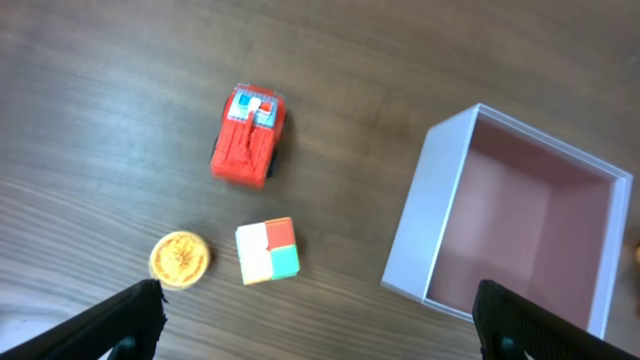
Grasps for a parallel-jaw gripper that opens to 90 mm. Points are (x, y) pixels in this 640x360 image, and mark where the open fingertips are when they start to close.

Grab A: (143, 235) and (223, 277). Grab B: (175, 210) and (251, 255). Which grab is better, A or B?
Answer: A

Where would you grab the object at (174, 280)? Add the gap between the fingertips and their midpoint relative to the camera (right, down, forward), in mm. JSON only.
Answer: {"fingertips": [[168, 224], [201, 288]], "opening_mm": 71, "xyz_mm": [-134, 74, 319]}

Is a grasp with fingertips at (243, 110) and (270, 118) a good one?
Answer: No

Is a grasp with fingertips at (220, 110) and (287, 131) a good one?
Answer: Yes

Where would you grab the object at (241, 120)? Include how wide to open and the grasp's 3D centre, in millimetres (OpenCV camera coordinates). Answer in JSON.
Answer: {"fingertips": [[211, 131], [288, 146]], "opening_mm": 72, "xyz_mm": [-66, -39, 306]}

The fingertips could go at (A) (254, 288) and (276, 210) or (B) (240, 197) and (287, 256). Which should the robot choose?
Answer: A

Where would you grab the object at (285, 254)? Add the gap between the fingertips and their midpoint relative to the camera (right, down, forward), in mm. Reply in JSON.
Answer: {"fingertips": [[229, 253], [303, 242]], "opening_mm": 73, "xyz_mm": [-53, 66, 321]}

